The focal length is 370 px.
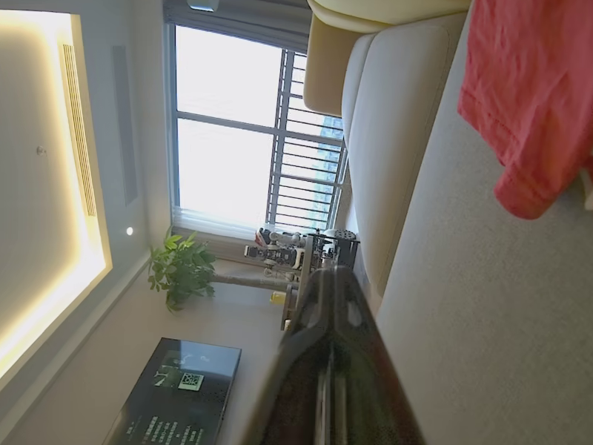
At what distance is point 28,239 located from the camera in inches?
113.98

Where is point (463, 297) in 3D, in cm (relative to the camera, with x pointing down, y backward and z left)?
(5.1, -24.0, -11.5)

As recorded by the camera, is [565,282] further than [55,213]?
No

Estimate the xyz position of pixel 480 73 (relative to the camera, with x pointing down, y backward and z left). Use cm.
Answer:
(-8.6, -20.7, -10.6)

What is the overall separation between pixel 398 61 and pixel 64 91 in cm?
312.5

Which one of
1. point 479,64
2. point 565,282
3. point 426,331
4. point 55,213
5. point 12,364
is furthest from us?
point 55,213

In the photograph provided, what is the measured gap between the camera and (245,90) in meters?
4.052

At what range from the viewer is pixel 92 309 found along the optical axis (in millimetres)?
3560

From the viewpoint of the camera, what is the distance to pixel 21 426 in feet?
8.751

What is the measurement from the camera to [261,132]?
4.235m

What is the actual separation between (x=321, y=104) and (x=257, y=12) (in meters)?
1.272

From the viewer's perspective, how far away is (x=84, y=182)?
11.047 ft

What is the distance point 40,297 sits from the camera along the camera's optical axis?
307.7 cm

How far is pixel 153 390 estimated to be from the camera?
2.875 m

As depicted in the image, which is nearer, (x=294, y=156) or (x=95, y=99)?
(x=95, y=99)

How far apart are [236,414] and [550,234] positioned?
10.133ft

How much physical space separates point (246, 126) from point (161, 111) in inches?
34.44

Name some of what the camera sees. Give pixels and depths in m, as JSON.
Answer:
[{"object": "garment", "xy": [564, 62], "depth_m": 0.145}]
